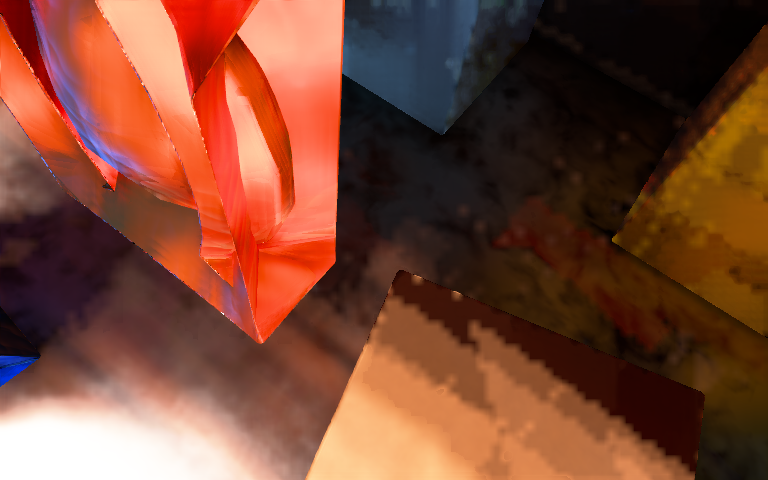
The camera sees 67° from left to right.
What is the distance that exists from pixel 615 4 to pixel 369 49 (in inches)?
7.16

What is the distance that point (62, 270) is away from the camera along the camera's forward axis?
1.100 ft

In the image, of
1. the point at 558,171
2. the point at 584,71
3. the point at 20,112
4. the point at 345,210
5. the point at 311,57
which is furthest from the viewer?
the point at 584,71

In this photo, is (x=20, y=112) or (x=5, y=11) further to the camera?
(x=20, y=112)

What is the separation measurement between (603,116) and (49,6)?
0.378 m

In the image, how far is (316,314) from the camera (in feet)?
1.105

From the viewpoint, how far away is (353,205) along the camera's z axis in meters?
0.375

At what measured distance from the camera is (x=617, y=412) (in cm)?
20.3

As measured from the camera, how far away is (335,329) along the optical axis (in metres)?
0.333

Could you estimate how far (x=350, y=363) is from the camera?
32.5 cm

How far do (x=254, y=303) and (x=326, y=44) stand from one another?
105mm

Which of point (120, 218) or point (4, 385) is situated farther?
point (4, 385)

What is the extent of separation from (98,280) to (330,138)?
0.220 metres

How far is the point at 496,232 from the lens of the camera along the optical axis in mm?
375

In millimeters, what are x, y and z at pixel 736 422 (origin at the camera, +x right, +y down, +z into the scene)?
(199, 103, 329)

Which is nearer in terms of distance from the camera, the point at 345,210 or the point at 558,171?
the point at 345,210

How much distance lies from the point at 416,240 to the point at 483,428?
182mm

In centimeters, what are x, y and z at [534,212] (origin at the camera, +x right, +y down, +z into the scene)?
(10.0, -1.8, 38.5)

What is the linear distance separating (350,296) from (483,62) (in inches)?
6.65

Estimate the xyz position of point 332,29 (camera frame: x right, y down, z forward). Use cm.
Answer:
(-1.3, -5.2, 14.4)

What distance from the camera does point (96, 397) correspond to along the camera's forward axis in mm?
304

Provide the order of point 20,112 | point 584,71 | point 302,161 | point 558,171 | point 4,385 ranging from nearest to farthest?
point 302,161 < point 20,112 < point 4,385 < point 558,171 < point 584,71

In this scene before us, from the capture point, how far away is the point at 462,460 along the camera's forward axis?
19.0 cm
